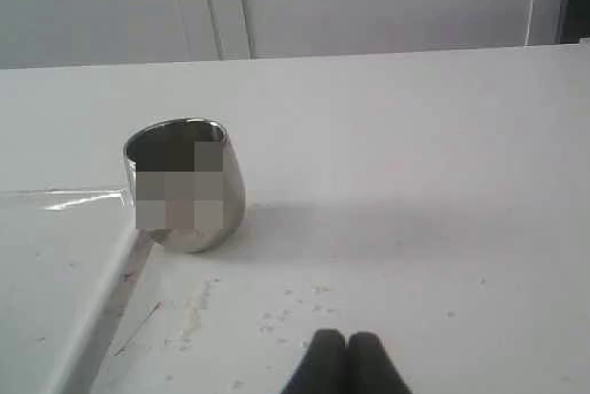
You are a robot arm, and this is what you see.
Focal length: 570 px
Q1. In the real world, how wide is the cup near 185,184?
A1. ~2.9 inches

